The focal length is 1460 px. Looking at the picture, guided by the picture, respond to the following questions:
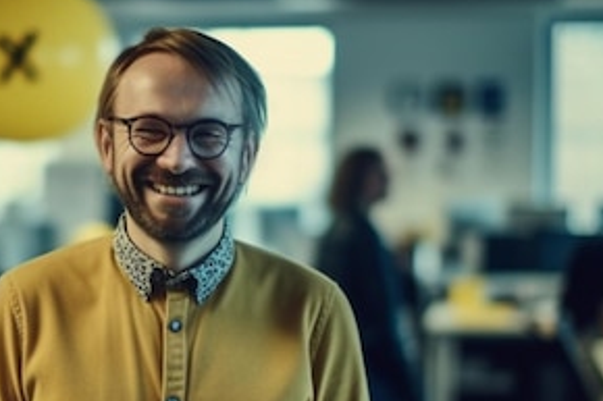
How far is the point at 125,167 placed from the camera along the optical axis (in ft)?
5.73

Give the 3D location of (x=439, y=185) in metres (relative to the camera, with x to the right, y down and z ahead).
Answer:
(1.21, -0.12, 12.99)

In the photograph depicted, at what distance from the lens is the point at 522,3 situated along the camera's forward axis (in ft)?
38.7

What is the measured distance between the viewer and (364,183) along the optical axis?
4823 mm

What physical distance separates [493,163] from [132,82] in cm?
1132

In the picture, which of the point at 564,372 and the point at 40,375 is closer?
the point at 40,375

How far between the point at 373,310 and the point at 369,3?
7.45 m

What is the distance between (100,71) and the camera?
442 cm

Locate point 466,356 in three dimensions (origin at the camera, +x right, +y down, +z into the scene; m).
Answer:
(0.88, 0.83, 7.86)

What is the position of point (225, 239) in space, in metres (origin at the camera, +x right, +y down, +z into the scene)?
(-0.10, 0.05, 1.87)

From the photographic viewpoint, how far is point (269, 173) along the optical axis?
1333cm

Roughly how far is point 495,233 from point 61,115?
4919mm

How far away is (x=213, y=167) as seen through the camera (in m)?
1.76

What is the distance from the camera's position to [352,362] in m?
1.91

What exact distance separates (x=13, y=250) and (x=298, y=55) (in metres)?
4.73

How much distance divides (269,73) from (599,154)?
2988 millimetres

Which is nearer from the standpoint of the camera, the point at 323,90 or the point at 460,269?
the point at 460,269

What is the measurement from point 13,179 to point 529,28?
16.5 ft

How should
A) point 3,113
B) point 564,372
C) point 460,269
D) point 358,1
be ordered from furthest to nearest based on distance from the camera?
point 358,1 → point 460,269 → point 564,372 → point 3,113

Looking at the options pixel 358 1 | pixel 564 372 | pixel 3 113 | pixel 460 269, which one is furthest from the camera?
pixel 358 1

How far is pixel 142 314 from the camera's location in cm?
181

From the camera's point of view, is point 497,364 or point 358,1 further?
point 358,1

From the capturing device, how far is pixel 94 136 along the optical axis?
1.84 metres
